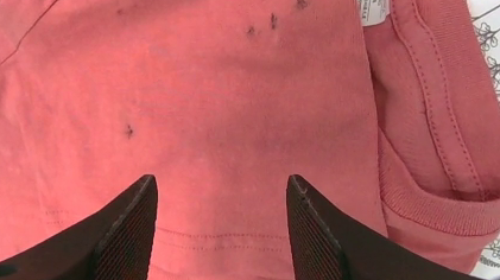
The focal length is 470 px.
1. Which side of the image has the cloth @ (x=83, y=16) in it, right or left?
Left.
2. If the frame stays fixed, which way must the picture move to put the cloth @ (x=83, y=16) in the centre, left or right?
Right.
